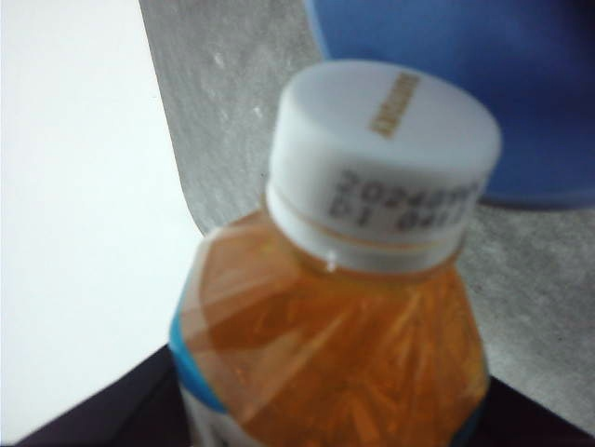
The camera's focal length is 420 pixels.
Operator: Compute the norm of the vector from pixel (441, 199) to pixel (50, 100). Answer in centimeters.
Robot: Roughly 51.7 cm in a straight line.
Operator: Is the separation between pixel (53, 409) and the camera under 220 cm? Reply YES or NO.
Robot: YES
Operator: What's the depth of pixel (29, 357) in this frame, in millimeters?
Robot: The depth is 791 mm.
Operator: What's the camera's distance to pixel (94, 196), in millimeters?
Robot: Approximately 662 mm.
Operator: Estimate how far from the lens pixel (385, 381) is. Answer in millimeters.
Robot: About 89 mm from the camera.
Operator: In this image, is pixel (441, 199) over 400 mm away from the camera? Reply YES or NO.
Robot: NO
